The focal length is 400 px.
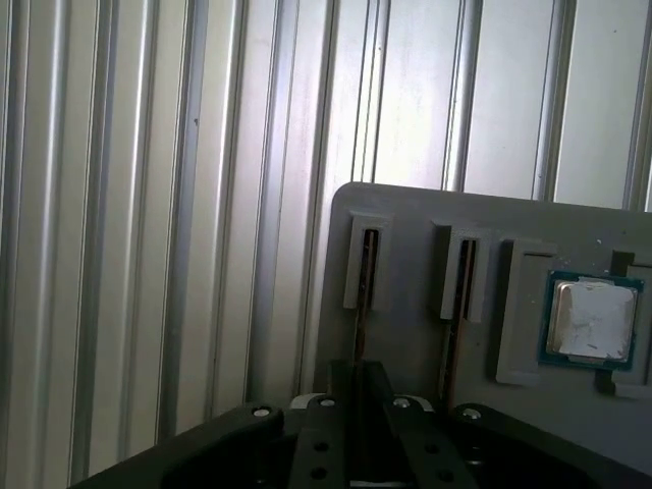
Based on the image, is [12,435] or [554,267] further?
[12,435]

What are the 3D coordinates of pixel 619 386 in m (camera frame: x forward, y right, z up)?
(0.158, 0.117, -0.055)

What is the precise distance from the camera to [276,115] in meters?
0.175

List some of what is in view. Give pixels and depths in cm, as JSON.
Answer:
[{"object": "processor", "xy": [593, 322], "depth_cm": 15.5}, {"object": "ram", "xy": [364, 281], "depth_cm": 15.3}]

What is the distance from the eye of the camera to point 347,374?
0.143 meters

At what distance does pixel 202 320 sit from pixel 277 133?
3.52 inches

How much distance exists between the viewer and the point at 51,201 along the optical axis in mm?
180

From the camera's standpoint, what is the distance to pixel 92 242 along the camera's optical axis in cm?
18.1

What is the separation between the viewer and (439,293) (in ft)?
0.512

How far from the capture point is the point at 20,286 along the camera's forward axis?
183 mm

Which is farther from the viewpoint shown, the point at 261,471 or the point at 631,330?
the point at 631,330

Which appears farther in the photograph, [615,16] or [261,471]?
[615,16]

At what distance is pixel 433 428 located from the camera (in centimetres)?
9.7

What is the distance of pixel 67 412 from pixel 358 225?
16.0 centimetres

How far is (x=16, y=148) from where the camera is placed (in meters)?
0.180

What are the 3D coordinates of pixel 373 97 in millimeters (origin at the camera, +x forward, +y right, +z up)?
(173, 20, 65)

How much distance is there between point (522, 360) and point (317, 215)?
10.2 centimetres

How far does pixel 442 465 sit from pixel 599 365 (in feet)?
0.382
